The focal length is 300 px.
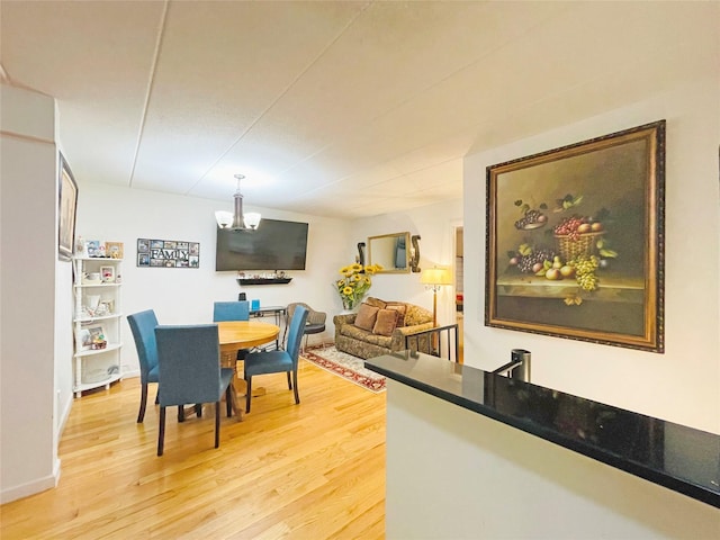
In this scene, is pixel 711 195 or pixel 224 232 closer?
pixel 711 195

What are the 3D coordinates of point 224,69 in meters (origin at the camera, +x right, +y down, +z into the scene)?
(-0.68, -1.00, 1.51)

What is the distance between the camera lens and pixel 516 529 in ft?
2.40

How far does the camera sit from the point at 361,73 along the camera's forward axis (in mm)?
1528

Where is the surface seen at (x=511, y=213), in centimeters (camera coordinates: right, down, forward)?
(118, -44, 237)

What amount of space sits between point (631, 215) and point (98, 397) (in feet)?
15.7

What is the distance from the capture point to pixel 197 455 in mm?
2176

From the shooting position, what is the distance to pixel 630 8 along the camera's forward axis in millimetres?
1137

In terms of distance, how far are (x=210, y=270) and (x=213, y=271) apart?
0.03m

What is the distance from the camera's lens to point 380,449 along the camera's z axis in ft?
7.42

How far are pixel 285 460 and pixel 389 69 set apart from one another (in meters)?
2.51

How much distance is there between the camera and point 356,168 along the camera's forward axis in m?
2.93

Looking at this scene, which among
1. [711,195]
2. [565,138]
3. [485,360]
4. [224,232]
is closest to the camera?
[711,195]

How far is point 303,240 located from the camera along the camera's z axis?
16.9 feet

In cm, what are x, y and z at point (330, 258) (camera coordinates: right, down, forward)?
(-56, -22, 573)

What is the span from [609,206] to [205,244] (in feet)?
14.8

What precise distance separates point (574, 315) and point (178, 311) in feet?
14.6

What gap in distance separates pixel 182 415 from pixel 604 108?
3894 mm

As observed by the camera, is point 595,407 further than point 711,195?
No

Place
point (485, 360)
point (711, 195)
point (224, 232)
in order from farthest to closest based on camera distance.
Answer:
point (224, 232) → point (485, 360) → point (711, 195)

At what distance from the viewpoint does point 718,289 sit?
5.12 ft

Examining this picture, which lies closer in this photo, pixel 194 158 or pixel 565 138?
pixel 565 138

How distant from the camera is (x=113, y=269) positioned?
3.50 m
